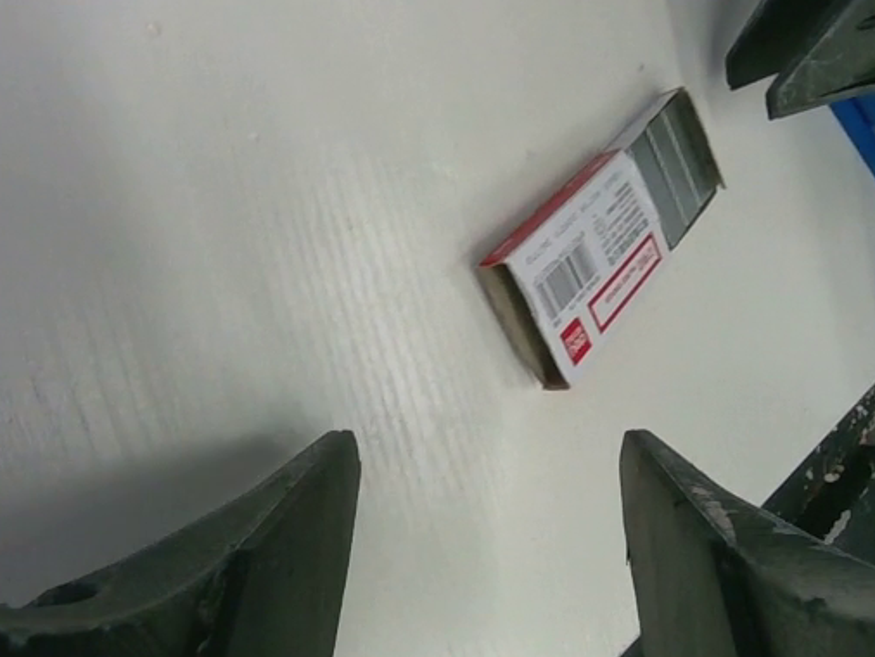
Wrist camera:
Input: How far is the box located at (574, 263) laterally from where the fingertips are?
Output: Right by 2cm.
Input: Moving forward 15cm along where it's aimed, does the hand stay short of the box located at (574, 263)?
Output: No.
